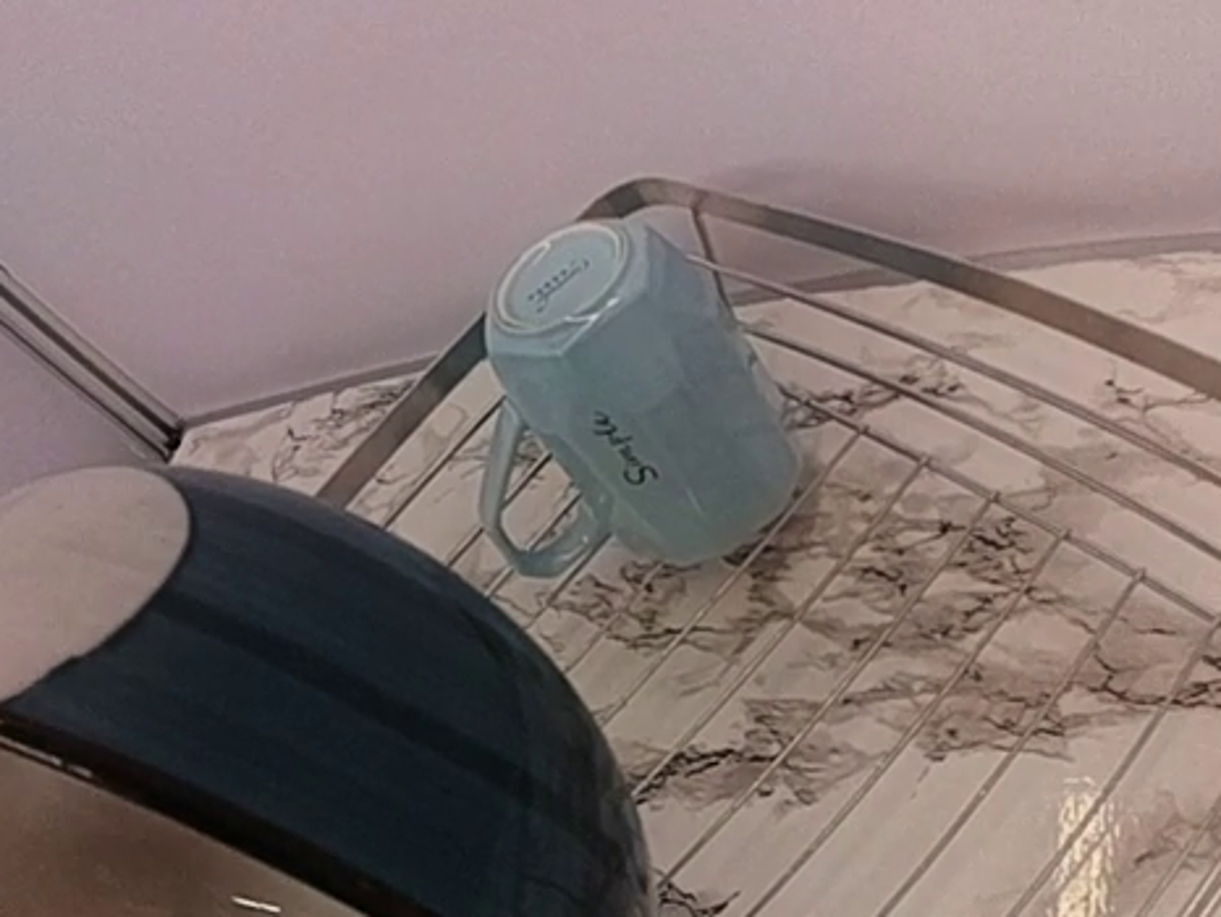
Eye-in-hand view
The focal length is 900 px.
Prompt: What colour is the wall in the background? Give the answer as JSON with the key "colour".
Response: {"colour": "pinkish purple"}

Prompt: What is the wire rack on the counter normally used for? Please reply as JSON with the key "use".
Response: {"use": "holding washed dishes while they drain and dry"}

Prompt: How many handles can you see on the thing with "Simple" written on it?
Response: Just one handle

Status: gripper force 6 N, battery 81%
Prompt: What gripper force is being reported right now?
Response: The reported gripper force is 6 N.

Prompt: The pale blue mug located at 640,396 width in millimeters? Use a full sentence.
Response: Measured across, the pale blue mug located at 640,396 comes to 90 millimetres.

